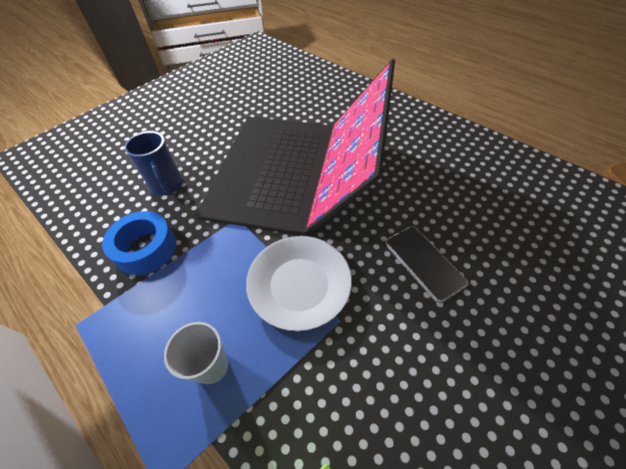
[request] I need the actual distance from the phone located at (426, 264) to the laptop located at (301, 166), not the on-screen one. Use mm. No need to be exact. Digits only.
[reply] 352
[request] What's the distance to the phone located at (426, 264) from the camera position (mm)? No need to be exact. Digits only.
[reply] 600
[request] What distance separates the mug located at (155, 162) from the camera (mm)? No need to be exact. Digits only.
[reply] 646
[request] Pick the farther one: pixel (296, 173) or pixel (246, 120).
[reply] pixel (246, 120)
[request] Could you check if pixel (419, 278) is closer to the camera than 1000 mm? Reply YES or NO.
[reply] YES.
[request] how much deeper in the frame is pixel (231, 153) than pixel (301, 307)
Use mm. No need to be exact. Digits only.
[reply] 226
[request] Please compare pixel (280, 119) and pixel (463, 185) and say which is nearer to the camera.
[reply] pixel (463, 185)
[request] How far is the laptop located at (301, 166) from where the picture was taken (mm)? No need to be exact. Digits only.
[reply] 751
